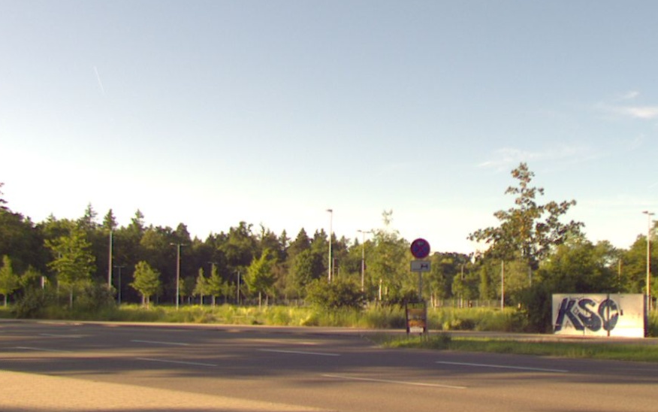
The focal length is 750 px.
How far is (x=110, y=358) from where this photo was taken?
1798cm

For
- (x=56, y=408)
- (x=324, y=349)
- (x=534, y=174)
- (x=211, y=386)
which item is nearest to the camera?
(x=56, y=408)

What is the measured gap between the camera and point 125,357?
1790cm

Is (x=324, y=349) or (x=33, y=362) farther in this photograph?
(x=324, y=349)

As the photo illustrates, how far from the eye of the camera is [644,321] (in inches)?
938

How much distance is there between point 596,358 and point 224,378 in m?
8.89

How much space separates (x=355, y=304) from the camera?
34.1 meters

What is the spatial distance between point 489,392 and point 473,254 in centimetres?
1876

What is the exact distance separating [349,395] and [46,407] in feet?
13.1

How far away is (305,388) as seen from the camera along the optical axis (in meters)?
11.6

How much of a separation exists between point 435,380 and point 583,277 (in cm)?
1638

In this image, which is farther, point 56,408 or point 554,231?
point 554,231

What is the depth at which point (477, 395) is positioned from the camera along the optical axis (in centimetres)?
1036

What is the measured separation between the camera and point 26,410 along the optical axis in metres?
8.58

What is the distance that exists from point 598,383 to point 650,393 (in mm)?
1491

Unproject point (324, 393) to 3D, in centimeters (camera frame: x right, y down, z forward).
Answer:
(-6, 266, 1078)

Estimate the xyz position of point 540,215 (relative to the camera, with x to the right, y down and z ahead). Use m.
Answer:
(8.29, 0.36, 29.18)

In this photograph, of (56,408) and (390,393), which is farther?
(390,393)

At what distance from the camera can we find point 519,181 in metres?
29.0

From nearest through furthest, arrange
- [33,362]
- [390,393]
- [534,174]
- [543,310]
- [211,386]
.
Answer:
[390,393] → [211,386] → [33,362] → [543,310] → [534,174]

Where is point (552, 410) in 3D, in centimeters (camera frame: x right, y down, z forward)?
(274, 242, 890)

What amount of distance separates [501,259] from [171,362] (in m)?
16.2

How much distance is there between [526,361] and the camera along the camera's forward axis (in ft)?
55.1
